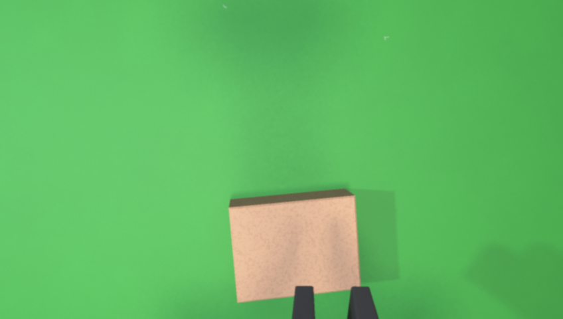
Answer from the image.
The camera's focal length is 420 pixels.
d_depth(pixel (510,230), the box near (294,243)): 35 mm
depth at pixel (347,215): 205 mm
pixel (153,273) z distance from camera: 222 mm
straight-line distance pixel (510,230) to the box near (294,243): 129 mm
pixel (421,249) distance from viewpoint: 235 mm
pixel (415,71) depth value: 225 mm
